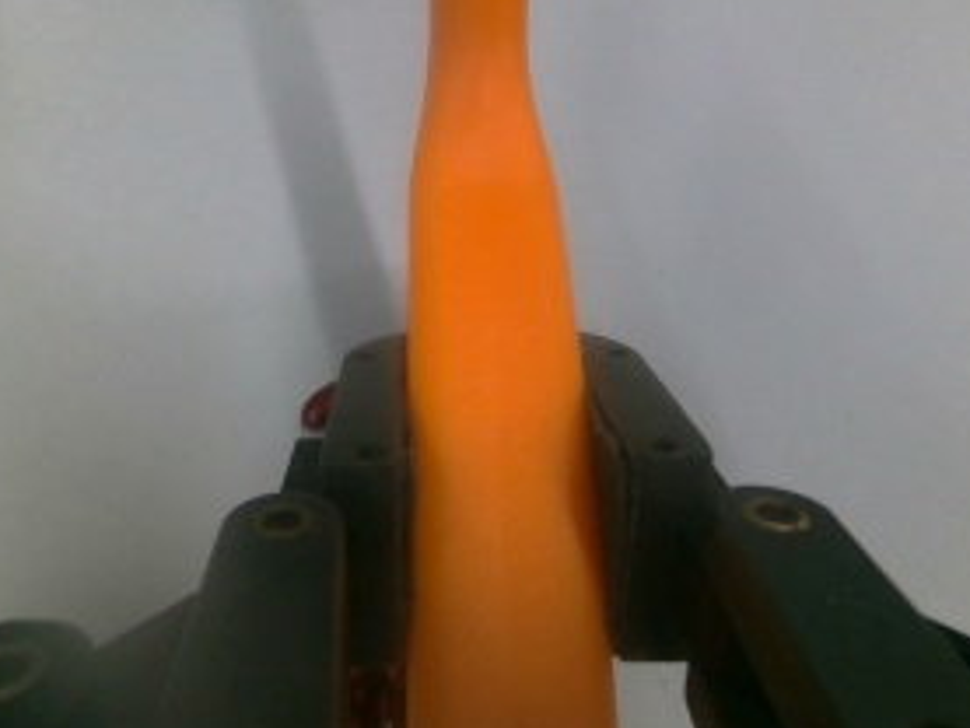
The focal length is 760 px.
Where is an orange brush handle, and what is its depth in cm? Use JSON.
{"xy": [509, 645], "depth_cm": 7.4}
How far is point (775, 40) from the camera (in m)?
0.221
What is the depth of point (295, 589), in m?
0.061
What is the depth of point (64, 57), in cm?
19.6
